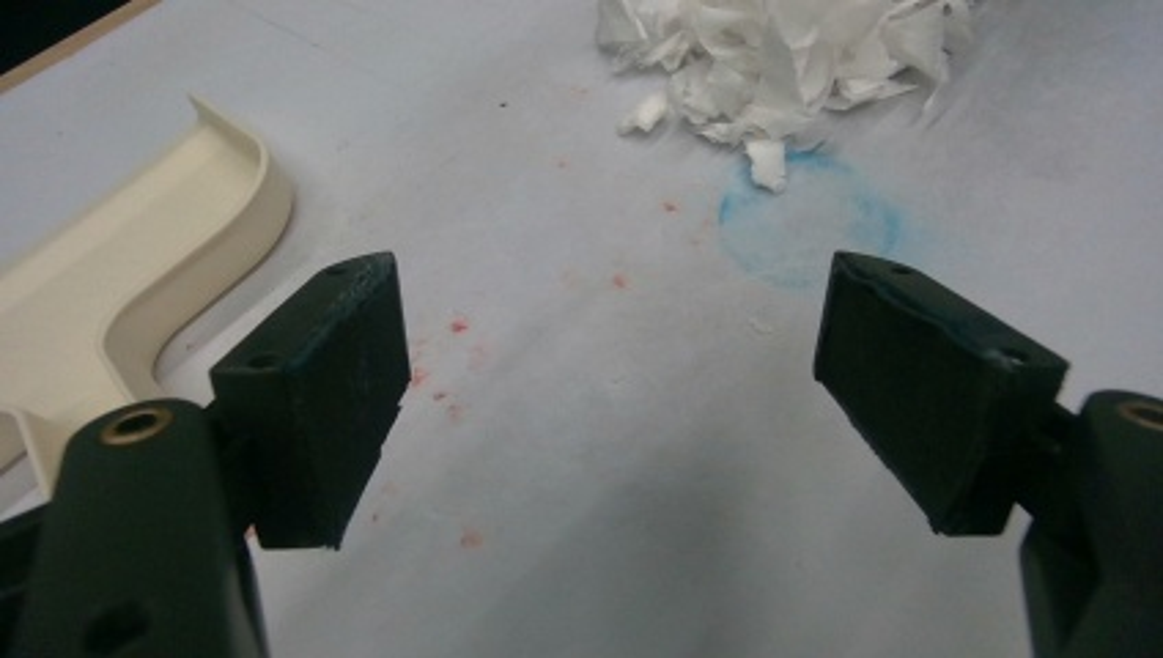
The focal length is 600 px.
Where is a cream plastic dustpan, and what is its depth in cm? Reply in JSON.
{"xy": [102, 291], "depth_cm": 20.4}
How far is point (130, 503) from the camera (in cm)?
5.9
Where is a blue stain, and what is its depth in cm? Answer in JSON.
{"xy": [785, 228], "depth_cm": 15.9}
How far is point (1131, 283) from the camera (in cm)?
13.1
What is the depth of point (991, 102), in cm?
16.9
